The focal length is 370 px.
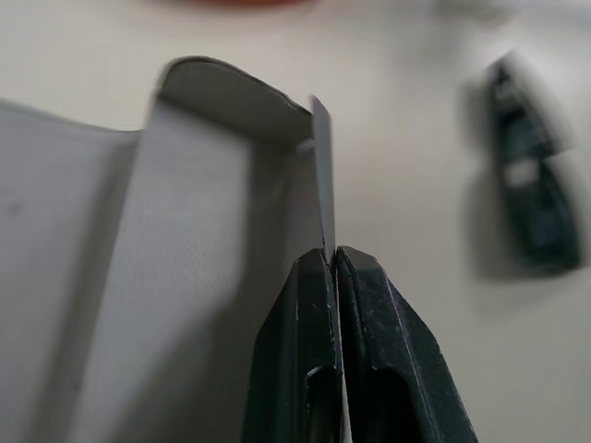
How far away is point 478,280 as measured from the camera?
156 millimetres

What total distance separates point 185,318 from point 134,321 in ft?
0.041

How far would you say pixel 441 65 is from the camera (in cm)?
23.5

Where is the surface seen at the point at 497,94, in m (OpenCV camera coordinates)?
(0.128, -0.083, 0.224)

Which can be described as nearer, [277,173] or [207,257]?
[207,257]

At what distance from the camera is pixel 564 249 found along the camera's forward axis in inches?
6.75

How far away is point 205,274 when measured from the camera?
0.105 metres

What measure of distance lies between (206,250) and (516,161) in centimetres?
17.9

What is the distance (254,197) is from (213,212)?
0.016 meters

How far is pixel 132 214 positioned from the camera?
10.7 centimetres

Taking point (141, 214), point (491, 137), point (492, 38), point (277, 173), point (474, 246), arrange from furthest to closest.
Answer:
point (492, 38) > point (491, 137) > point (474, 246) > point (277, 173) > point (141, 214)

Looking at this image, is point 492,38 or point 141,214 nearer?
point 141,214

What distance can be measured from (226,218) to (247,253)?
0.55 inches

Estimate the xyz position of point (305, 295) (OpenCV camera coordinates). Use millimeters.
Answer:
(2, 14, 71)

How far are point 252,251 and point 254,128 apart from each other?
4.6 cm

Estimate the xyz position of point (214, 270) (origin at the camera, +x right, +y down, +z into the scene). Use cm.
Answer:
(-2.3, 1.3, 10.7)

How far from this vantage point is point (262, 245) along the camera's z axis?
11.8cm

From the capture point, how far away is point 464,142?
0.654ft

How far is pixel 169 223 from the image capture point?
0.109m

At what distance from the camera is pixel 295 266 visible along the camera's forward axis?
8.1cm

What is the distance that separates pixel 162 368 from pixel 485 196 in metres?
0.166

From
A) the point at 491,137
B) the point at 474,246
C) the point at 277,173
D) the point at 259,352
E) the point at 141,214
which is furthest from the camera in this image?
the point at 491,137

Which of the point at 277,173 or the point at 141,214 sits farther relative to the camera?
the point at 277,173
